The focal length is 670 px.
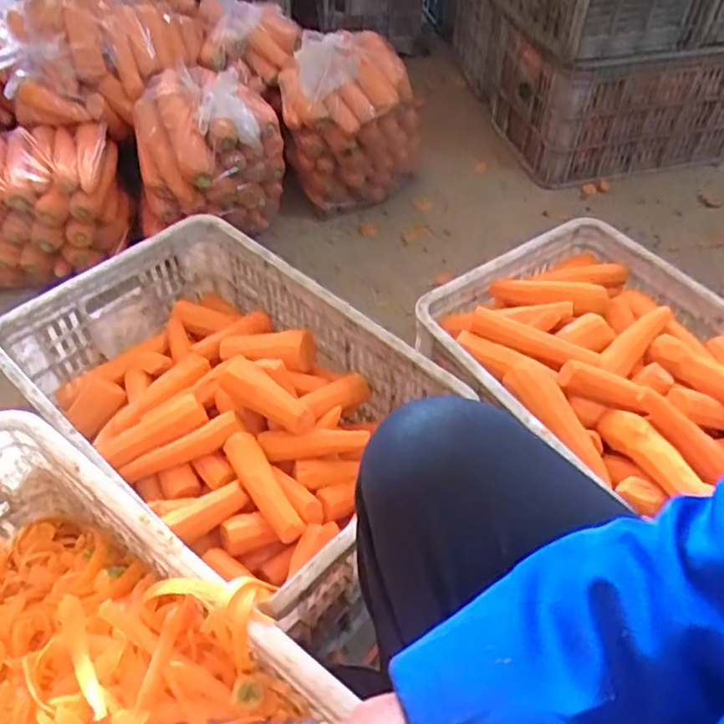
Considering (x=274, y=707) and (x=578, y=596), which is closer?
(x=578, y=596)

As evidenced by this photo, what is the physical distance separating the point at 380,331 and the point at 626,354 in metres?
0.299

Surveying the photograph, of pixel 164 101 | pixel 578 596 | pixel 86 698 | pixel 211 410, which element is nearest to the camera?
pixel 578 596

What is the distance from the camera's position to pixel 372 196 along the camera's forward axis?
57.77 inches

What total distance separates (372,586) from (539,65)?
5.428 ft

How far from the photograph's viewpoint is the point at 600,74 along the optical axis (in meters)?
1.465

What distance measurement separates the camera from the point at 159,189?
1.227 m

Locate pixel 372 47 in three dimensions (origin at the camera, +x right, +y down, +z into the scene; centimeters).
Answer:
(2.3, -68.1, 144.0)

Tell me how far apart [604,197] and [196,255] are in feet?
3.677

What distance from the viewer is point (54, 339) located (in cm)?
90.3

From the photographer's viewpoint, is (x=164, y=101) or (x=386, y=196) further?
(x=386, y=196)

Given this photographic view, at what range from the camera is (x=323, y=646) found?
2.758 feet

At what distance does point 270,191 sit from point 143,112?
0.280 meters

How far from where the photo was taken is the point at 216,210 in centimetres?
125.5

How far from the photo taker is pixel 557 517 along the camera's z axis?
0.420 metres

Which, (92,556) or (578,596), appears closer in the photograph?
(578,596)

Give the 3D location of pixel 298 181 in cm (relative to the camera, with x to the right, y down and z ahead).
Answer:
(-14.3, -40.5, 148.8)

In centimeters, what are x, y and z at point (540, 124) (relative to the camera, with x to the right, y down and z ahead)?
(44.7, -59.6, 166.7)

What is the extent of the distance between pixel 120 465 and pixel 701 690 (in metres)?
0.704

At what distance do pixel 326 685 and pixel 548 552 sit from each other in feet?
0.767

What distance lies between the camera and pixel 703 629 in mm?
290

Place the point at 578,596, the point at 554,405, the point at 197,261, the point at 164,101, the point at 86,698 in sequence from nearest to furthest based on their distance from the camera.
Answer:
the point at 578,596 < the point at 86,698 < the point at 554,405 < the point at 197,261 < the point at 164,101

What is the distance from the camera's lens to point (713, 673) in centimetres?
28.3
